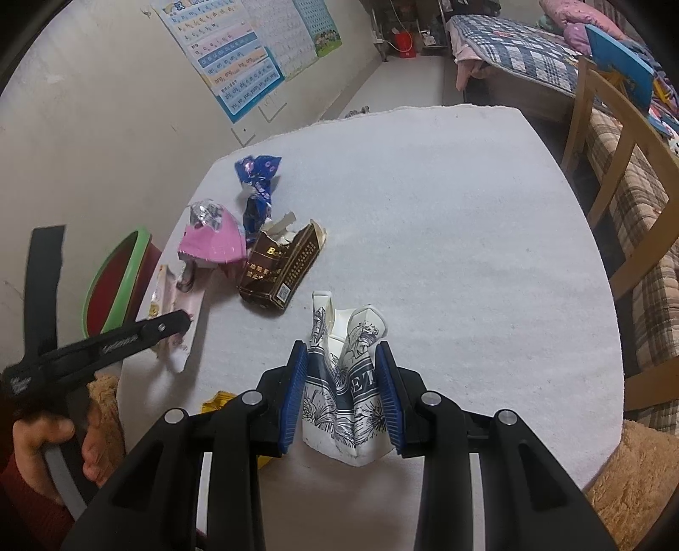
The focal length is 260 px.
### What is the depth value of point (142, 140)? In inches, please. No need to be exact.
~18 in.

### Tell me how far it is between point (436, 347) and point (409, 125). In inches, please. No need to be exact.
~11 in.

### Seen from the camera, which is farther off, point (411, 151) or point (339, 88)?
Point (339, 88).

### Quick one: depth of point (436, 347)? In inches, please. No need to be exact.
~6 in.

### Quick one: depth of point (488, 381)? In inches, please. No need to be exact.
~5 in.

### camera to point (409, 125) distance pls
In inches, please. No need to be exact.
~11 in.

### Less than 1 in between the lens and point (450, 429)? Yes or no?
No.

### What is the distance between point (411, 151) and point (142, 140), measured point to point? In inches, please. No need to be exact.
~27 in.

